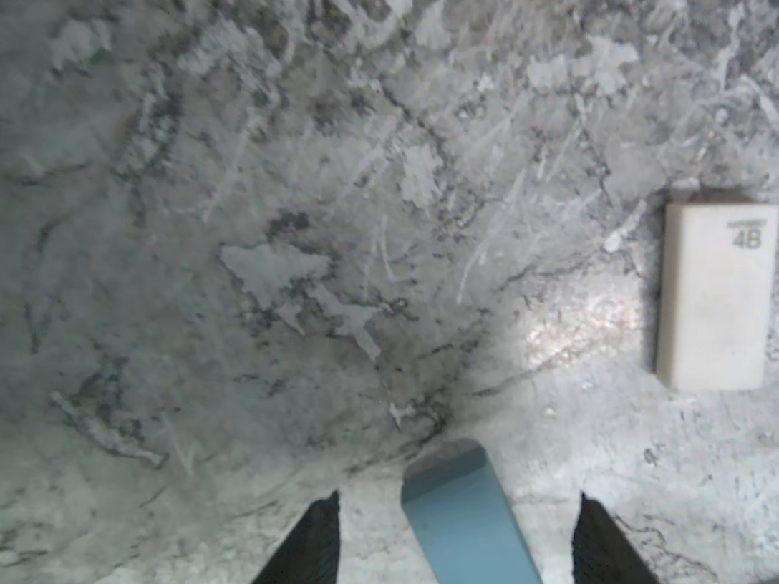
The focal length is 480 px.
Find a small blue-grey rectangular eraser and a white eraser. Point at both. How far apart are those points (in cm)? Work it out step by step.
Small blue-grey rectangular eraser: pixel (472, 545), depth ≈ 12.4 cm
White eraser: pixel (715, 295), depth ≈ 11.6 cm
Offset across the image ≈ 8.5 cm
Depth offset = 12.4 - 11.6 = 0.8 cm
Total distance = sqrt(offset across the image^2 + depth offset^2) = sqrt(8.5^2 + 0.8^2) = 8.5 cm
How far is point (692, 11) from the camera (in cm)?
11.3
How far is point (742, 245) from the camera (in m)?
0.11
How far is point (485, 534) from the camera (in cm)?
12.4
